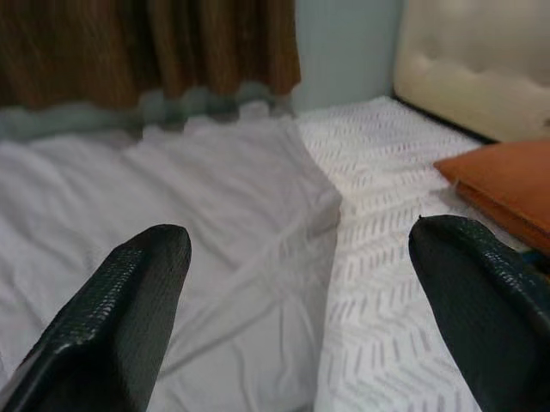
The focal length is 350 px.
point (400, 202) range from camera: 0.644 m
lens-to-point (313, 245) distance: 0.487 m
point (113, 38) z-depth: 0.713 m
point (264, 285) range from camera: 0.420 m
